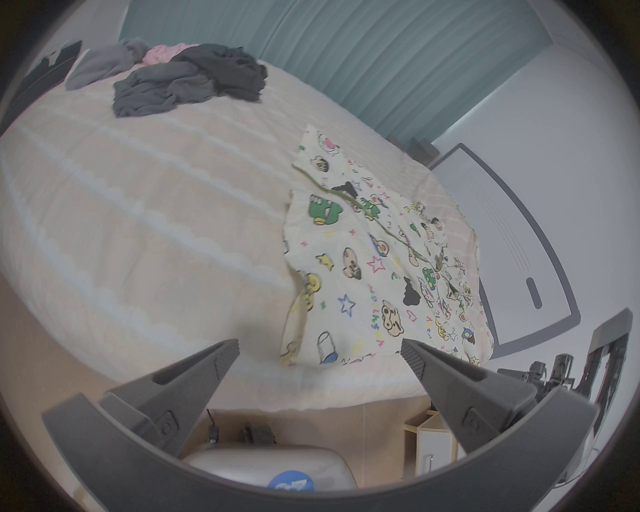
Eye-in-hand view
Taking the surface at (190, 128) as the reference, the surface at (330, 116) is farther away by 41.6 cm.
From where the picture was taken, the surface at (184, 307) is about 10.5 cm away.
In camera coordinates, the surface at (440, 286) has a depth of 36.4 cm.
